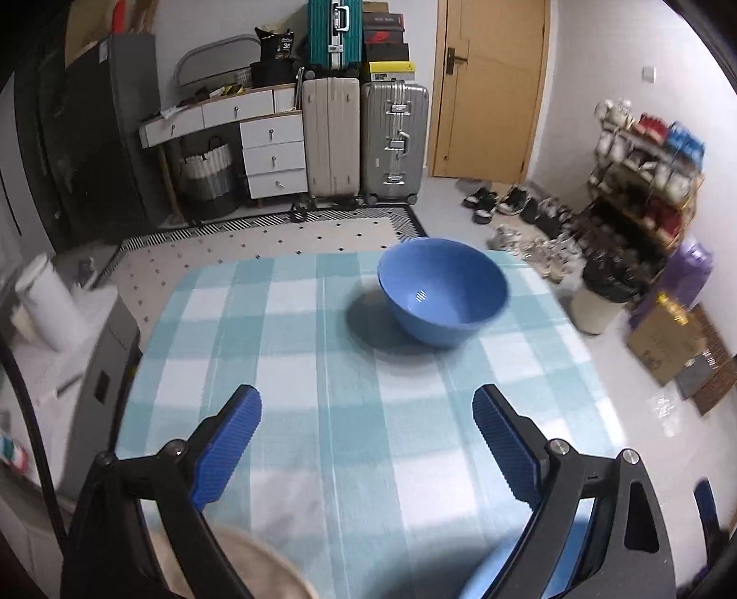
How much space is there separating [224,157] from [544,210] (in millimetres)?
1957

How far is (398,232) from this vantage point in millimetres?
1383

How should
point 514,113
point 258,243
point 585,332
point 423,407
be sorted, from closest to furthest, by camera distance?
1. point 423,407
2. point 585,332
3. point 258,243
4. point 514,113

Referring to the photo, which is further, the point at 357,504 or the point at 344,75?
the point at 344,75

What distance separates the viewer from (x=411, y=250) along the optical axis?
382mm

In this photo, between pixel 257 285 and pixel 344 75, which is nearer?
pixel 257 285

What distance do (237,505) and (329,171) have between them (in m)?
1.530

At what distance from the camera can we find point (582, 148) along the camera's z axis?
1370 millimetres

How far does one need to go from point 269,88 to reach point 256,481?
154.6 cm

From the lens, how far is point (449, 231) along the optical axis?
1.424 m

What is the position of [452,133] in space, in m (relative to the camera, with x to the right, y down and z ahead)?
(0.613, -1.209, 1.769)

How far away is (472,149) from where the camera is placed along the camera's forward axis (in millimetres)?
1860

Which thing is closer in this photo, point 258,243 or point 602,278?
point 602,278

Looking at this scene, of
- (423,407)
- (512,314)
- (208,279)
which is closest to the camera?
(423,407)

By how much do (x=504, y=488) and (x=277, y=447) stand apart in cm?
24.3

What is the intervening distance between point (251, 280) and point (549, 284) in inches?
49.28

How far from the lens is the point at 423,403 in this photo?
30.3 cm

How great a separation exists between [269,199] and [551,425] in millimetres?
1721

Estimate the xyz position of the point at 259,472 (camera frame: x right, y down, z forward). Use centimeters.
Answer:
(-11.0, 17.4, 23.6)

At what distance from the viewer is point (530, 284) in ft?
1.504

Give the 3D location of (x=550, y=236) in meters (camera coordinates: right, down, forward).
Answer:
(1.078, -0.382, 1.419)

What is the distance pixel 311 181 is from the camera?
1.469 m

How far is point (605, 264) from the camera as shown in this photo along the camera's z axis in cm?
86.4
